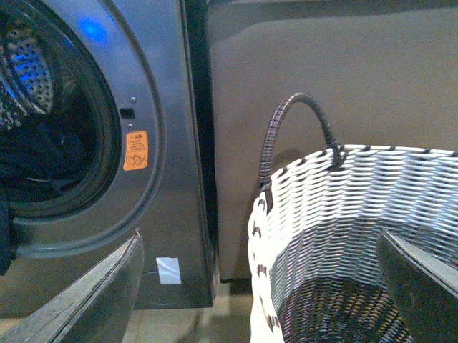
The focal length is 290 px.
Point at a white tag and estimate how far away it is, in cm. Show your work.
Location: (169, 270)
Edges: (158, 272), (180, 269)
Span in the image = √((180 − 158)² + (272 − 269)²) = 22 px
Physical span ≈ 4.2 cm
Depth = focal length × physical span ÷ span in the image = 290 × 4.2 ÷ 22 = 55.4 cm
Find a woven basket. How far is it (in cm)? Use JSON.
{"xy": [343, 207], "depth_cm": 41.5}
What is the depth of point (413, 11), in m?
0.293
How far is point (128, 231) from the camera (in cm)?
47.6
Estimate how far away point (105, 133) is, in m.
0.402
